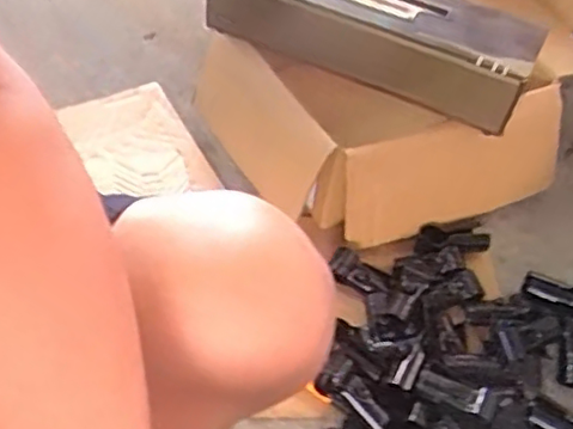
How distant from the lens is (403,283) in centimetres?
78.9

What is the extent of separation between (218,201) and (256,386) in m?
0.095

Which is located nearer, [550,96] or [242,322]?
[242,322]

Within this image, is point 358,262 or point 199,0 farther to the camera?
point 199,0

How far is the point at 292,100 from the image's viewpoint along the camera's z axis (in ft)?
2.737

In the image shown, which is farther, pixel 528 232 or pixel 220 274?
pixel 528 232

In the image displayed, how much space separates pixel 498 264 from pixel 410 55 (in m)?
0.273

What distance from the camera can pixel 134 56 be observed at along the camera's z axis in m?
1.094

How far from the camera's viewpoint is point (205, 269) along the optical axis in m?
0.328

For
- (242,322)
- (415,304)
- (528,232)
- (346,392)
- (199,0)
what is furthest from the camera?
(199,0)

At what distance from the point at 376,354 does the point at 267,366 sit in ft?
1.466

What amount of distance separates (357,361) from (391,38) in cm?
35.2

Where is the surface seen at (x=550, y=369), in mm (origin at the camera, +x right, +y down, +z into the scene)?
(287, 169, 796)

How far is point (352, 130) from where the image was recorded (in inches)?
35.16

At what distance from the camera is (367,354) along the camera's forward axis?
0.755 metres

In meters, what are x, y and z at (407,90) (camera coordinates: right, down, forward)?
(0.137, -0.142, 0.829)

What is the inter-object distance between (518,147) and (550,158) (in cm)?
4.7

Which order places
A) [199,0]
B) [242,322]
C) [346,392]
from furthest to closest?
[199,0] > [346,392] > [242,322]

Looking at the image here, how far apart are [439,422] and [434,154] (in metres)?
0.299

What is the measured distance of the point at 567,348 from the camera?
2.652ft

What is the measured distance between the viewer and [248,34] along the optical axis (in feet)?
2.903

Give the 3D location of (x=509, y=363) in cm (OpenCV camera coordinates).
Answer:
(23.3, 15.7, 76.5)

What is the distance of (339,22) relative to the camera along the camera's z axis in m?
0.811
